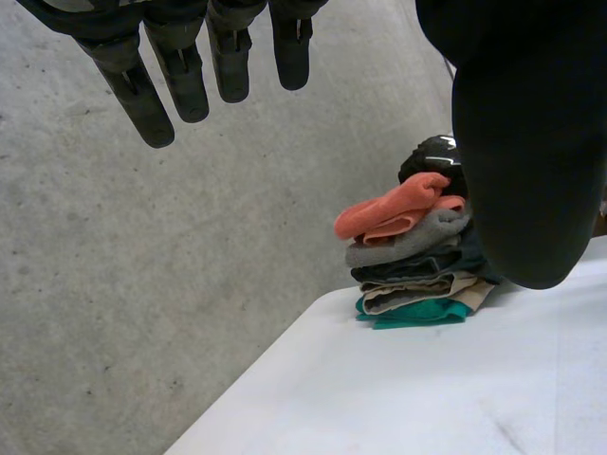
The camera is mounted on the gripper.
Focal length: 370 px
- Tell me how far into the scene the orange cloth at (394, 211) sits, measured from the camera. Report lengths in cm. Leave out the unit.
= 56.4
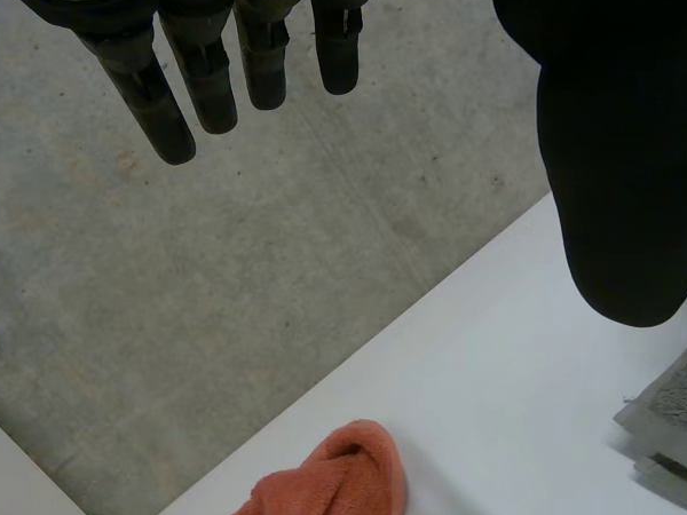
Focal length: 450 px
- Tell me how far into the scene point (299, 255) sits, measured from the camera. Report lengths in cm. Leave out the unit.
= 66.8
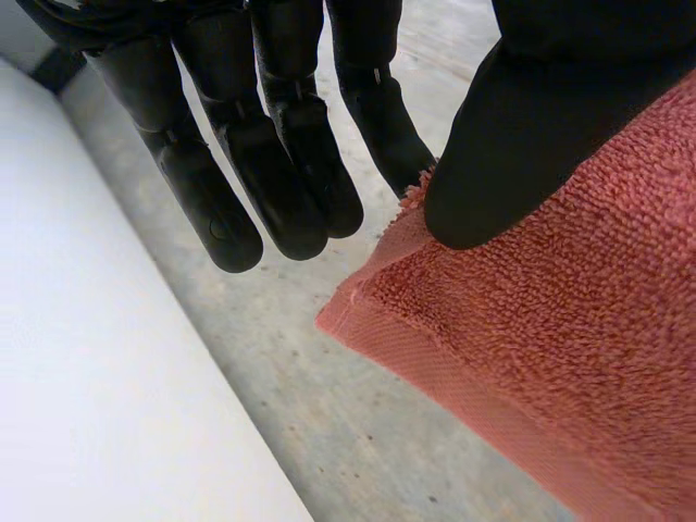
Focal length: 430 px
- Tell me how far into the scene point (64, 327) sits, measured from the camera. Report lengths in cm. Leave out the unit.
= 39.7
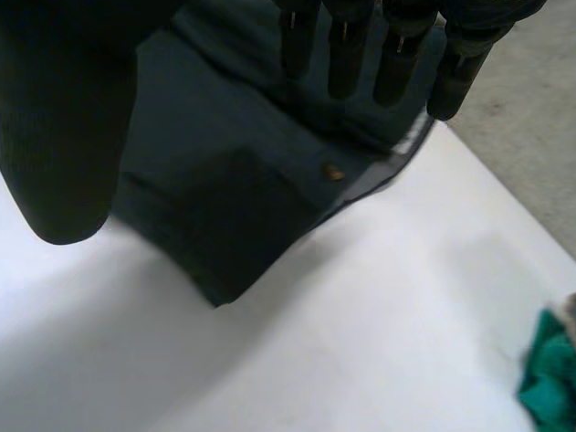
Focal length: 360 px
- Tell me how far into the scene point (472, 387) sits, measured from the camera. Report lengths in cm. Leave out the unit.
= 26.3
